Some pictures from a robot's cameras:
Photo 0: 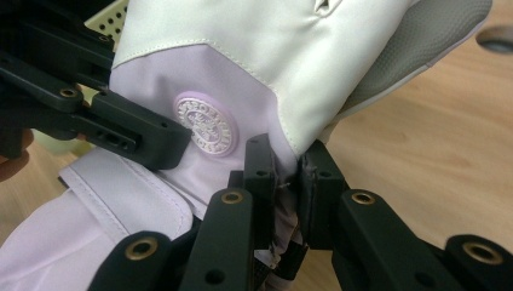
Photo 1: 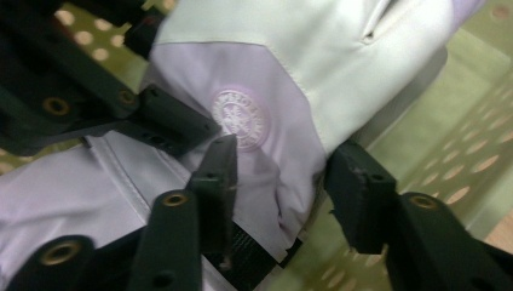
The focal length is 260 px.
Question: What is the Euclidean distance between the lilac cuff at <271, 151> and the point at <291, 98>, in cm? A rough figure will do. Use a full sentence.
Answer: Measured point to point, the lilac cuff at <271, 151> and the point at <291, 98> are 2 centimetres apart.

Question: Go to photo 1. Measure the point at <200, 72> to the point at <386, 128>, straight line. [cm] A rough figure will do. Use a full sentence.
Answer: The direct distance between the point at <200, 72> and the point at <386, 128> works out to 11 centimetres.

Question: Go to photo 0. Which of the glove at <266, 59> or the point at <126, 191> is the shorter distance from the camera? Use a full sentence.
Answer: Comparing the glove at <266, 59> and the point at <126, 191>, the smaller distance from the camera belongs to the glove at <266, 59>.

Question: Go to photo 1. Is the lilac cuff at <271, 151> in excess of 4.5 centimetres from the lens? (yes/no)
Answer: yes

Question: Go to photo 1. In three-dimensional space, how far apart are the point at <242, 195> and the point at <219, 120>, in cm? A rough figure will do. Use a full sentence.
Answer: Measured point to point, the point at <242, 195> and the point at <219, 120> are 3 centimetres apart.

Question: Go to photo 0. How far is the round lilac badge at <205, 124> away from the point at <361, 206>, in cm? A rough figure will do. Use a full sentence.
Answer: The vector from the round lilac badge at <205, 124> to the point at <361, 206> has a length of 6 centimetres.

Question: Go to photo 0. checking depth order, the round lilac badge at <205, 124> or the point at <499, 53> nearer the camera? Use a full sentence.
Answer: The round lilac badge at <205, 124> and the point at <499, 53> differ in depth, and the closer of them is the round lilac badge at <205, 124>.

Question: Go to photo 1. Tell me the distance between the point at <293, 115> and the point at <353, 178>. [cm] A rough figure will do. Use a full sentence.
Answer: The direct distance between the point at <293, 115> and the point at <353, 178> works out to 3 centimetres.

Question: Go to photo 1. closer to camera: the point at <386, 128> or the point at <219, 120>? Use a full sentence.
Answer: Between the point at <219, 120> and the point at <386, 128>, the nearer to the camera turns out to be the point at <219, 120>.

